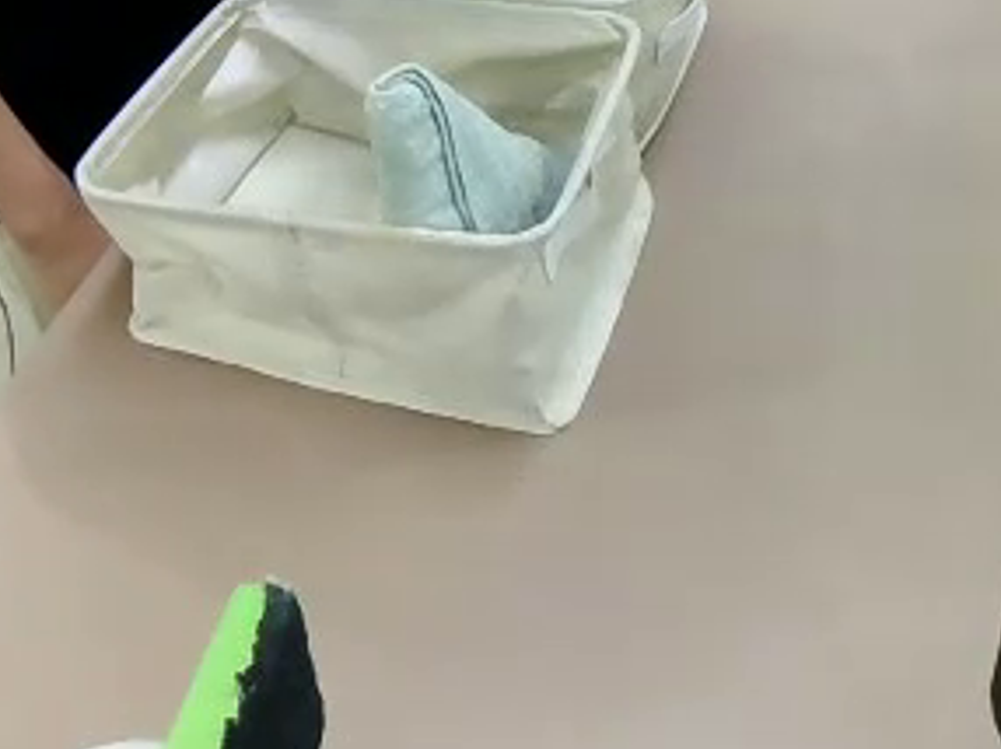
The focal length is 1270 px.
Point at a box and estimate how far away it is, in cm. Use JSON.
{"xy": [407, 306], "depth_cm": 63.6}
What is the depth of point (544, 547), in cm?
63.3
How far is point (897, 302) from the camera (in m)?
0.758
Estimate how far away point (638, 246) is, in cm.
77.8
